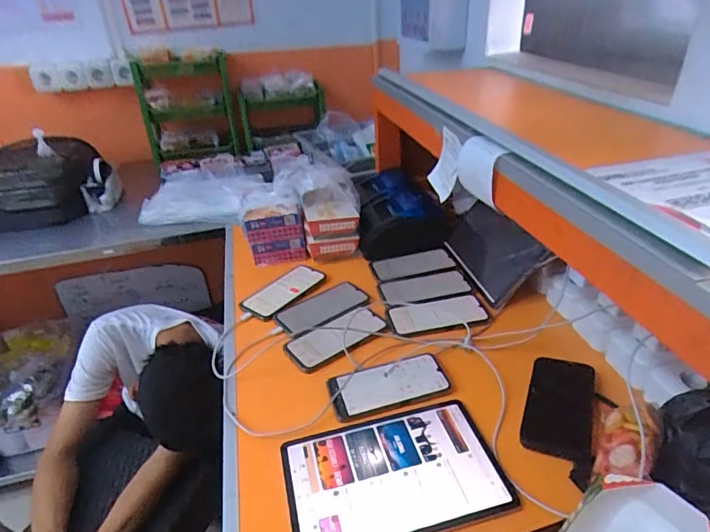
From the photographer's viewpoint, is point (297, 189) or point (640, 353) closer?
point (640, 353)

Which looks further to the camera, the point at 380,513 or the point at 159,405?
the point at 159,405

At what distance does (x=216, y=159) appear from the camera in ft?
4.829

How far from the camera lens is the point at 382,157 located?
1.239m

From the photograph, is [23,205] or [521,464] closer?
[521,464]

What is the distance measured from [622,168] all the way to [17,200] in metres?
1.332

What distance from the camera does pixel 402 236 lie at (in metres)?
0.967

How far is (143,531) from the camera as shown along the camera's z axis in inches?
35.50

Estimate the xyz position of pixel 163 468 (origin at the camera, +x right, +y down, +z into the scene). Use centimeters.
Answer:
(-37.8, 40.1, 93.5)

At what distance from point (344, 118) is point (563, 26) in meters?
0.622

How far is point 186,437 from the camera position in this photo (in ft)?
3.104

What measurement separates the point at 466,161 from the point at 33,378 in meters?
1.409

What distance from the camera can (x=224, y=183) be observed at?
131.3cm

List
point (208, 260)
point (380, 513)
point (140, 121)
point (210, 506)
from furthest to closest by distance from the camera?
1. point (208, 260)
2. point (140, 121)
3. point (210, 506)
4. point (380, 513)

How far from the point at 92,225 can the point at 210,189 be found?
33.2 centimetres

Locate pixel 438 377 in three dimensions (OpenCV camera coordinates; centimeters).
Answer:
(12.2, 16.2, 68.8)

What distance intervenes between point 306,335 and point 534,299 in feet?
1.270

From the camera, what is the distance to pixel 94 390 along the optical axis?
1.044 m

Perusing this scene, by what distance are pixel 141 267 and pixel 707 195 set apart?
1.850 m

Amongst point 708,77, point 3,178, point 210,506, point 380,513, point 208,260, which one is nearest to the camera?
point 380,513

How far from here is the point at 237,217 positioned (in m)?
1.162

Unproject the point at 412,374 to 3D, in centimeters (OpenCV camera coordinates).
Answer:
(8.6, 16.1, 69.9)

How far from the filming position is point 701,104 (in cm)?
65.4
